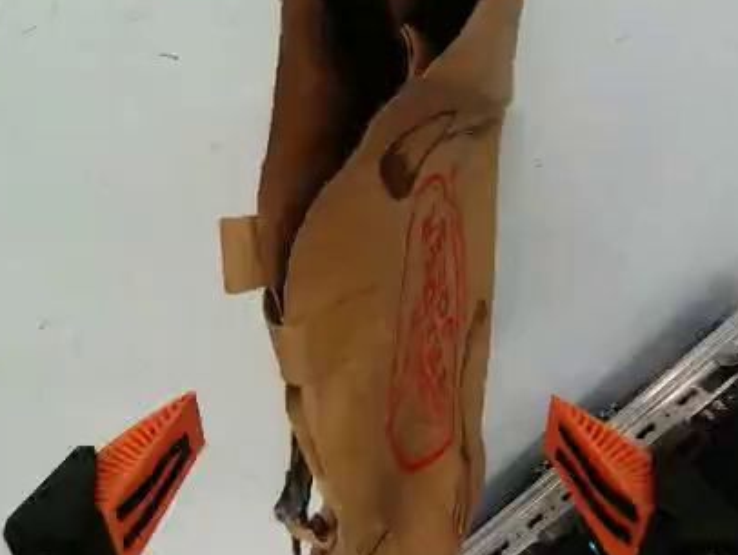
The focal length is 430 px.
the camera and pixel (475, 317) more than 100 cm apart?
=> no
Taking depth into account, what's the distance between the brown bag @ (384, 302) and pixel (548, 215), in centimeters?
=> 32.5
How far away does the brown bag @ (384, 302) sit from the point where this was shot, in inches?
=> 7.0
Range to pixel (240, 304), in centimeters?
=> 44.9
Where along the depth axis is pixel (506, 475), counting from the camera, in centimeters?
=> 52.9
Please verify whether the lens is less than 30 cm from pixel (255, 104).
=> no
